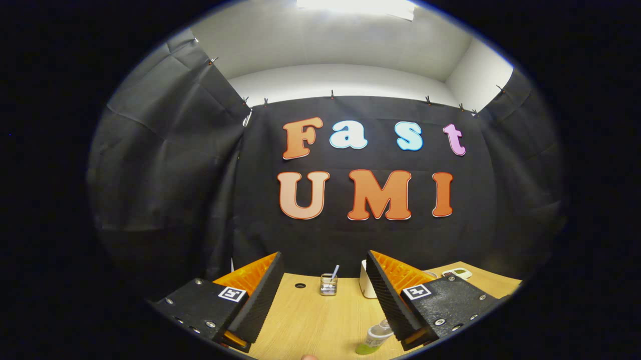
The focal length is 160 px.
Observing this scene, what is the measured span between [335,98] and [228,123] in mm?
830

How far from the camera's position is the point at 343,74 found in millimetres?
1473

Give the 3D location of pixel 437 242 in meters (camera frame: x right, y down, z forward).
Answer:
(0.680, 0.386, 0.759)

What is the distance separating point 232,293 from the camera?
0.064m

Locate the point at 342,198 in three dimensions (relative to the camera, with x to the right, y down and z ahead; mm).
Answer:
(97, 73, 867)

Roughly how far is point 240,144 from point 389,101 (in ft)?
3.963

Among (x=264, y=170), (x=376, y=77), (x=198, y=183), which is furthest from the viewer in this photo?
(x=376, y=77)

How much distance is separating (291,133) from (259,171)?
0.357 meters

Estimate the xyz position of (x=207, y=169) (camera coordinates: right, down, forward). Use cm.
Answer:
(-70.5, -12.0, 79.9)

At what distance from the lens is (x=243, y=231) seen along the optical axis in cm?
91.5

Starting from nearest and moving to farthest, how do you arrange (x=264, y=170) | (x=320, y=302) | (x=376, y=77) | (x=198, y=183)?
1. (x=320, y=302)
2. (x=198, y=183)
3. (x=264, y=170)
4. (x=376, y=77)

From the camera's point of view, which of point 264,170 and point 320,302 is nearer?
point 320,302

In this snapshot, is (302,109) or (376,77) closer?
(302,109)

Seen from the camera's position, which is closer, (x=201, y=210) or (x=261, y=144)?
(x=201, y=210)

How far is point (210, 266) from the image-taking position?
2.208 feet

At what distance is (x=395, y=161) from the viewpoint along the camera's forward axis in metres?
0.893

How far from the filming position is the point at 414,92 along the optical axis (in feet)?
4.552

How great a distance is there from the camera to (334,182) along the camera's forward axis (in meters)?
0.894

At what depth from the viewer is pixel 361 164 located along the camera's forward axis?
90.7 centimetres

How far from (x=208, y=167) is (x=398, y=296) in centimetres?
107.4

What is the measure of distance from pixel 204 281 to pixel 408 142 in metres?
1.120

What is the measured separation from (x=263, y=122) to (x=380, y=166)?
92.1 cm

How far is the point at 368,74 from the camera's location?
4.836 ft
